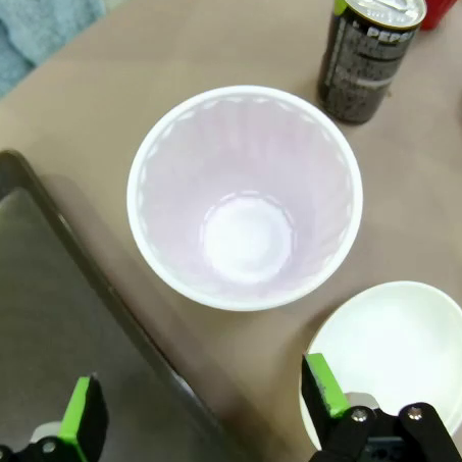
Splitting the image down the middle and listing items per half, on which half's list, left or right, does the can seen at 378,13 not appear?
Answer: Left
Taking max over x of the image's centre point and the can seen at 378,13, which would be picked, the centre or the object?
Answer: The object
